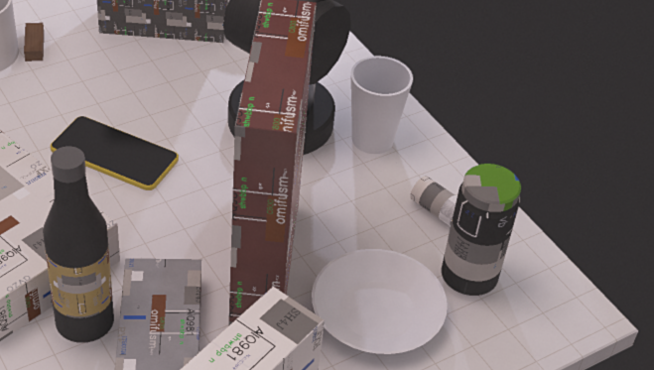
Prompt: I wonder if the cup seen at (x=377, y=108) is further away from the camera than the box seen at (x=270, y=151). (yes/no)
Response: yes

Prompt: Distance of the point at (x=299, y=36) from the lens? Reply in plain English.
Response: The z-distance from the camera to the point at (x=299, y=36) is 1.099 m.

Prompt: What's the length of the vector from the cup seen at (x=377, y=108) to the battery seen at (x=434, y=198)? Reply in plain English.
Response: The Euclidean distance from the cup seen at (x=377, y=108) to the battery seen at (x=434, y=198) measures 0.126 m.

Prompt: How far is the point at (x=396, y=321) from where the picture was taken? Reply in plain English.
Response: Measured from the camera, the point at (x=396, y=321) is 1.231 m away.

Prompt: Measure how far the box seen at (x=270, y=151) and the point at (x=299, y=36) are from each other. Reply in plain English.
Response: distance from the box seen at (x=270, y=151) to the point at (x=299, y=36) is roughly 0.139 m

